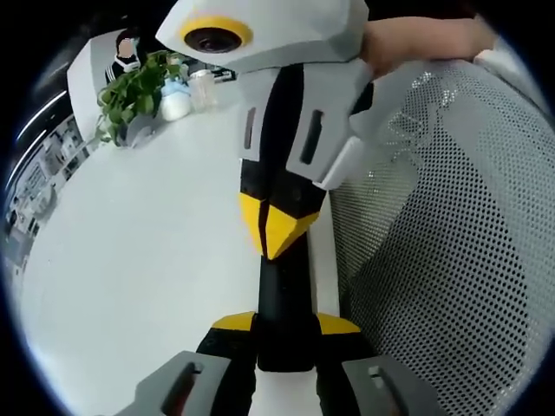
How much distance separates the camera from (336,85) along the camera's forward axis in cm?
6.2

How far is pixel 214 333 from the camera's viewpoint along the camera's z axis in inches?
2.97

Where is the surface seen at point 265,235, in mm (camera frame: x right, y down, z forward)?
(-15, 14, 142)

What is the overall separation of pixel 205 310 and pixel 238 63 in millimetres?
192

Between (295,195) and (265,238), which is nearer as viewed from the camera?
(295,195)

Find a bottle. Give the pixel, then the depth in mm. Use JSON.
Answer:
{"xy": [173, 100], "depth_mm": 432}

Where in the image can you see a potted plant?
(130, 87)

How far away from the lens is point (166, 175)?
264 mm

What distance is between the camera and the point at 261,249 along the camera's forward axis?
147mm

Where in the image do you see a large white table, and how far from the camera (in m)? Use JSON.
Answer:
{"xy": [130, 242], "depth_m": 0.180}

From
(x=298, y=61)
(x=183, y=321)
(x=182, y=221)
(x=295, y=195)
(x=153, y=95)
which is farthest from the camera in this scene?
(x=153, y=95)

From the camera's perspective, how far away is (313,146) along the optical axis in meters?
0.087

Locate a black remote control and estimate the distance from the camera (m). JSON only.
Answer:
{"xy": [284, 299], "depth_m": 0.116}

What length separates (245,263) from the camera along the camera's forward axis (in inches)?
6.74

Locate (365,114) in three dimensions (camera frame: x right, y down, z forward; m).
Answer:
(0.035, -0.046, 0.066)

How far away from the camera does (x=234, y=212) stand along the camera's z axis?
211 millimetres

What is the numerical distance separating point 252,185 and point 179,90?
604 mm

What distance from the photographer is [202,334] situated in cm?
12.5

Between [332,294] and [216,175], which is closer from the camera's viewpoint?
[332,294]

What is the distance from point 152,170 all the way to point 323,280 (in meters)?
0.354
